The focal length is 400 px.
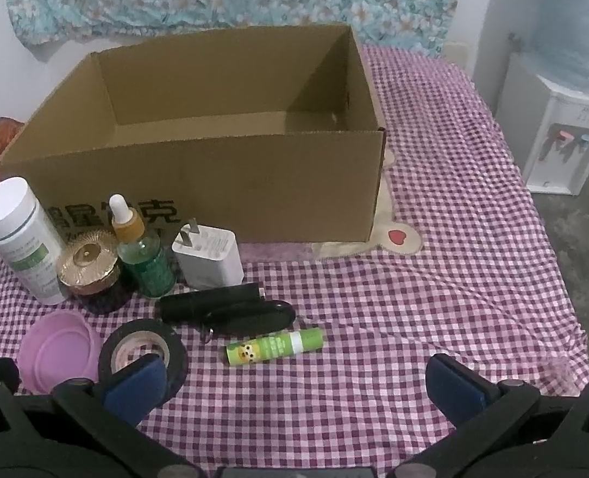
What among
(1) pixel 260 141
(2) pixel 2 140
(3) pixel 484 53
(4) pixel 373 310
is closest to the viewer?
(1) pixel 260 141

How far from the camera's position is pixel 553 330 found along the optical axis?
26.6 centimetres

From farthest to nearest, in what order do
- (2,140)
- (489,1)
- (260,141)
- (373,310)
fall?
1. (489,1)
2. (2,140)
3. (373,310)
4. (260,141)

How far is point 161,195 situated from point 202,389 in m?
0.146

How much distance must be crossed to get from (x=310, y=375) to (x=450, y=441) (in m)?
0.208

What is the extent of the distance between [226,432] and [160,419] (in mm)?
47

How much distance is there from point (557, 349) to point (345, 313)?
6.68 inches

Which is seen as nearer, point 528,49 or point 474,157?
point 474,157

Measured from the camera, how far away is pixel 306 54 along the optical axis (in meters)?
0.414

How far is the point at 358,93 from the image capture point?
1.151ft

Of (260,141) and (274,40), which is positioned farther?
(274,40)

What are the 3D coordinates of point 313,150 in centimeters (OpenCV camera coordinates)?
(1.2, -5.8, 26.2)

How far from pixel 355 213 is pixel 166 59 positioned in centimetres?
29.0

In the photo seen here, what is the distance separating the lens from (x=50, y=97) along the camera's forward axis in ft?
1.092

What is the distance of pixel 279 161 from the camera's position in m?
0.270

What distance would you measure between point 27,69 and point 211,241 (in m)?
1.117

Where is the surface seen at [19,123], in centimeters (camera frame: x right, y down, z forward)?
(-71.6, -31.1, 85.5)

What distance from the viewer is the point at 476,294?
0.294 meters

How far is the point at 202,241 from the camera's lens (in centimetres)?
28.3

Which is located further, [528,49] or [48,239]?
[528,49]

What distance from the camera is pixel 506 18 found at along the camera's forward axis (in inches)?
35.00

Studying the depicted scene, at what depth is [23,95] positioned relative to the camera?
94.0 centimetres

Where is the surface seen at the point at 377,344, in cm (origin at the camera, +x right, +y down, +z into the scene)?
(5.7, 7.2, 26.9)
